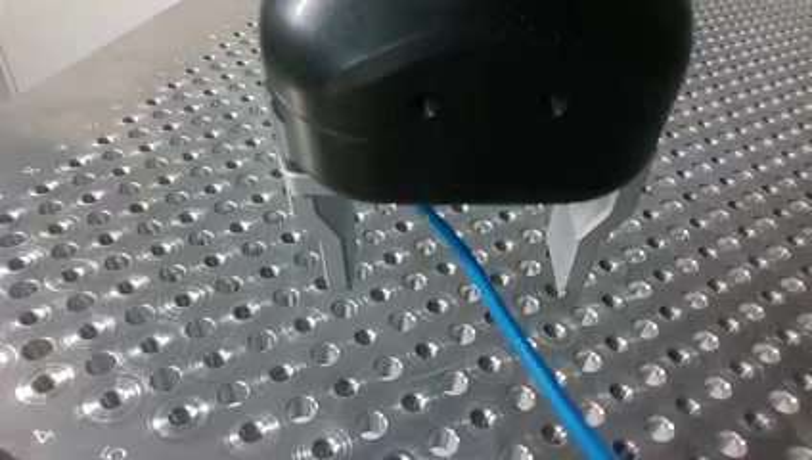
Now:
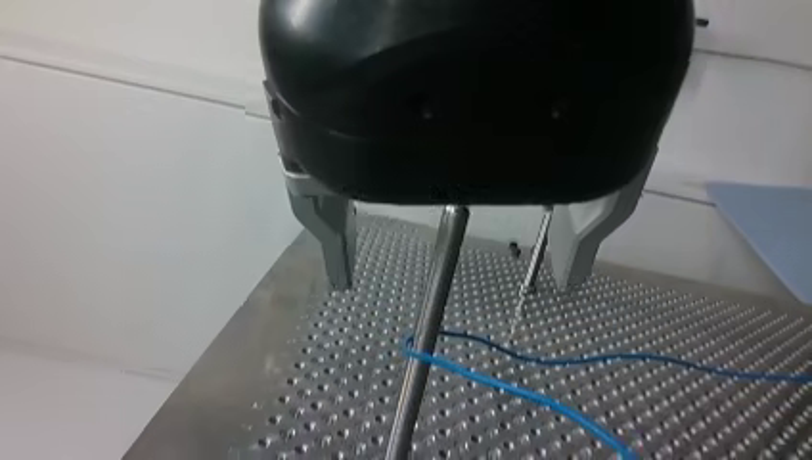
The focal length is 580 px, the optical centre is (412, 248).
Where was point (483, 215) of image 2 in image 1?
out of view
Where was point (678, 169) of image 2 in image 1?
out of view
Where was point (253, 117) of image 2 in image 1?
out of view
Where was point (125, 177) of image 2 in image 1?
out of view
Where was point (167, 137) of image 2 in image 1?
out of view
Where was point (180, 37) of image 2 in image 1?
out of view
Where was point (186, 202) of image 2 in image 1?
out of view
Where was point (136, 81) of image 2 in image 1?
out of view
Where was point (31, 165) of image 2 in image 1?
out of view
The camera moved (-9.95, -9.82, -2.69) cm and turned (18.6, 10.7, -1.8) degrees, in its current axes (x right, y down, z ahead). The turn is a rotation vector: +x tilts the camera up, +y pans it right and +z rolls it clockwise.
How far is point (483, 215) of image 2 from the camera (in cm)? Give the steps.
Same point in image 1: out of view, so can't triangulate
Depth ≈ 118.4 cm
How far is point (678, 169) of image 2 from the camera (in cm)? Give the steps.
Same point in image 1: out of view, so can't triangulate
Depth ≈ 135.8 cm
